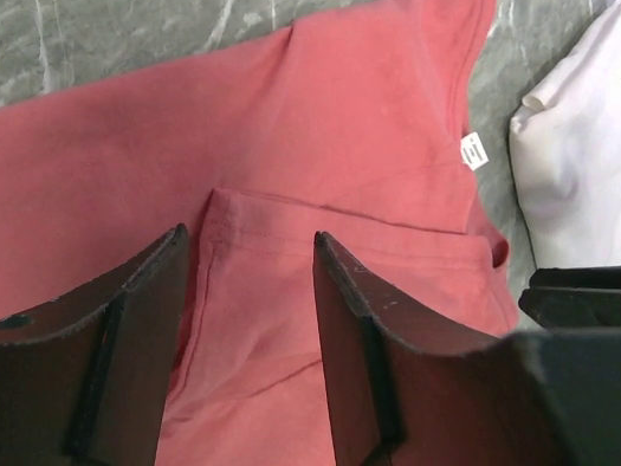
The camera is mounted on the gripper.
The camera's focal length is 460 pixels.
Which side should I shove the white garment near [579, 129] from, left or right, so it slides out of the frame across the closer side edge?
Answer: left
Imagine arms parked at each side of the frame. Which arm, left or right, would need to stretch more to reach the white garment near [579, 129]?
Answer: left
